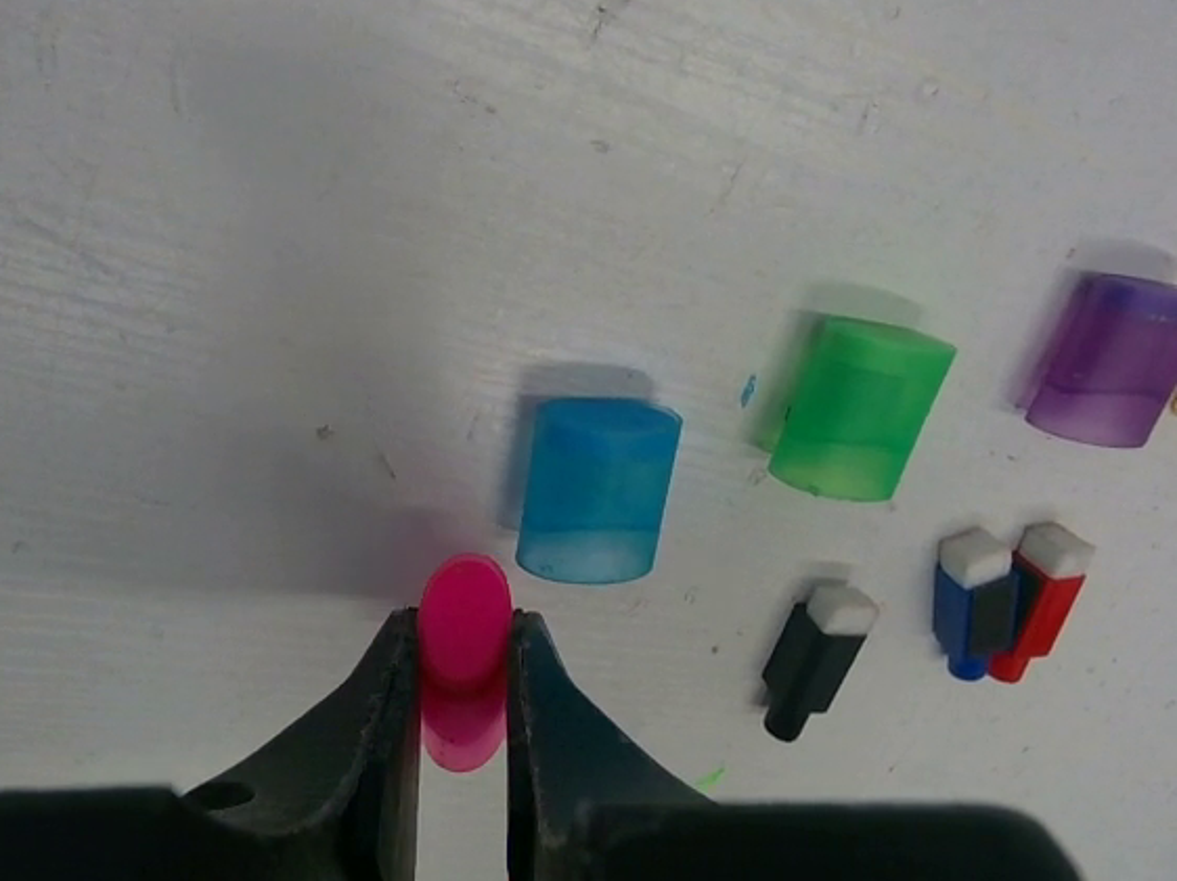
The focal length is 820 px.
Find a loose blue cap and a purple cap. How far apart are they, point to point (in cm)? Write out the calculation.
Loose blue cap: at (600, 492), depth ≈ 14.1 cm
Purple cap: at (1106, 360), depth ≈ 15.2 cm
Difference across the image ≈ 10.0 cm
Depth difference = 15.2 - 14.1 = 1.1 cm
Straight-line distance = √(difference across the image² + depth difference²) = √(10.0² + 1.1²) = 10.1 cm
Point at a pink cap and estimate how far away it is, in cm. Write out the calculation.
Position in the image: (463, 601)
Edge pixels: (464, 553), (464, 773)
Size in the image = 773 - 553 = 220 px
True size ≈ 3.9 cm
Depth = focal length · true size / size in the image = 820 · 3.9 / 220 = 14.5 cm
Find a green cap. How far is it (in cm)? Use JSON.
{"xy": [859, 407], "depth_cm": 14.4}
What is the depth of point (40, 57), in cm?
10.5
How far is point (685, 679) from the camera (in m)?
0.189
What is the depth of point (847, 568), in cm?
18.2
